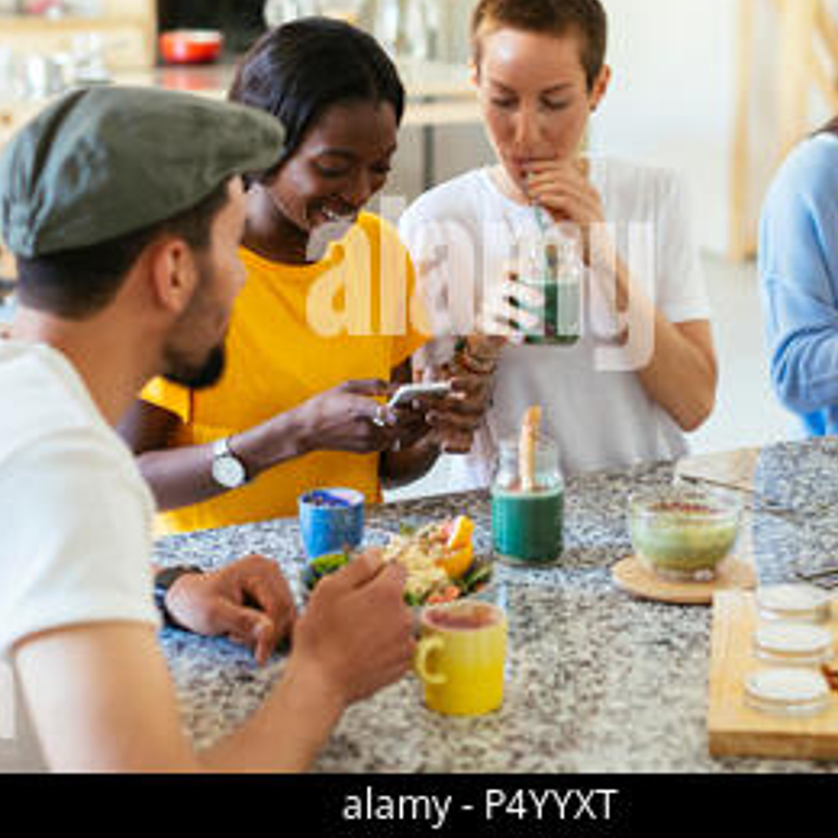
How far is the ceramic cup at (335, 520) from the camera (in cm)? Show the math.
Edges: (331, 487), (331, 555)
Real size: about 7.2 cm
Size in the image = 555 - 487 = 68 px
Focal length: about 1620 px
Distance = focal length * real size / size in the image = 1620 * 7.2 / 68 = 171.5 cm
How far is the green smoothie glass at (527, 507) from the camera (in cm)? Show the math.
Edges: (539, 440), (539, 566)
Real size: about 13.9 cm
Size in the image = 566 - 440 = 126 px
Distance = focal length * real size / size in the image = 1620 * 13.9 / 126 = 178.7 cm
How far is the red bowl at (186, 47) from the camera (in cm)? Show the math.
Edges: (158, 46), (223, 46)
Real size: about 26.8 cm
Size in the image = 223 - 158 = 65 px
Distance = focal length * real size / size in the image = 1620 * 26.8 / 65 = 667.9 cm
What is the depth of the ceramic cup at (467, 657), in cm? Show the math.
Edges: (461, 599), (461, 717)
Real size: about 10.4 cm
Size in the image = 717 - 599 = 118 px
Distance = focal length * real size / size in the image = 1620 * 10.4 / 118 = 142.8 cm
